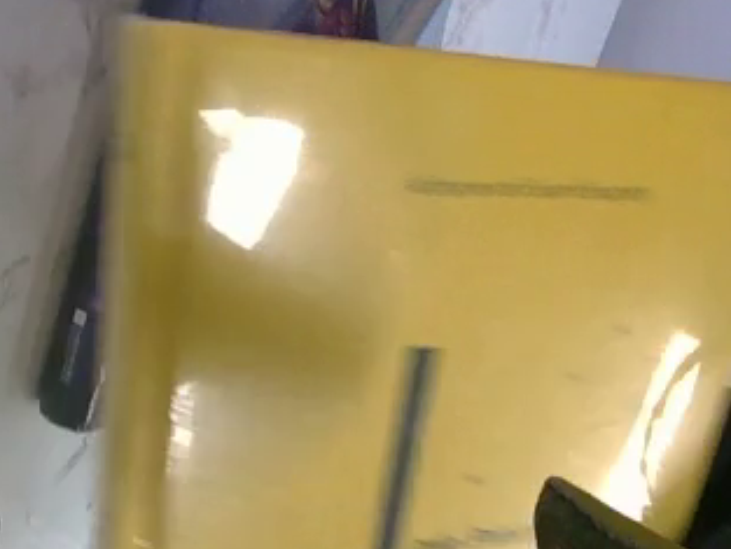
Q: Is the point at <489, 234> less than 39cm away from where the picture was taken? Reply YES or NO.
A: YES.
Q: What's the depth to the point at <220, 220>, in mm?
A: 148mm.
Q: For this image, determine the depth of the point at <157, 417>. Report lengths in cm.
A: 15.3cm.
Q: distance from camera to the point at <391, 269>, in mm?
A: 167mm.
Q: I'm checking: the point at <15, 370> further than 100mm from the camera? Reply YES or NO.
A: YES.
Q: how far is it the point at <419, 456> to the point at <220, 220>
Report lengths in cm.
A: 6.8cm.
